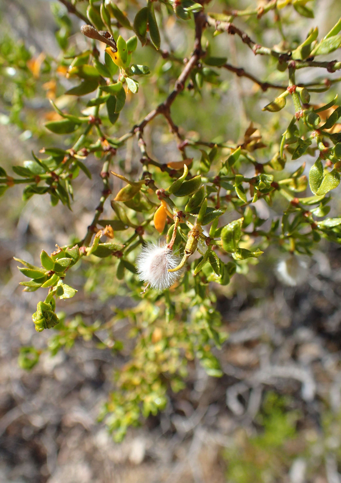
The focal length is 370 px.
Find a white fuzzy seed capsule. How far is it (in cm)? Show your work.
Position in the image: (158, 266)
Edge pixels: (145, 245), (170, 286)
Size in the image = √((170 − 145)² + (286 − 245)²) = 48 px
True size ≈ 1.1 cm
Distance = focal length × true size / size in the image = 370 × 1.1 / 48 = 8.5 cm
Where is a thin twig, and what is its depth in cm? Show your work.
Position in the image: (252, 78)
Edge pixels: (222, 65), (284, 90)
Size in the image = √((284 − 222)² + (90 − 65)²) = 67 px
True size ≈ 2.0 cm
Distance = focal length × true size / size in the image = 370 × 2.0 / 67 = 11.0 cm
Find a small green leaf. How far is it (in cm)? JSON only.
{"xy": [141, 24], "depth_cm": 8.0}
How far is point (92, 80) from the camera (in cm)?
8.8
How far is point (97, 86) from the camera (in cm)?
9.0
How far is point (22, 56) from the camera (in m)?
0.140
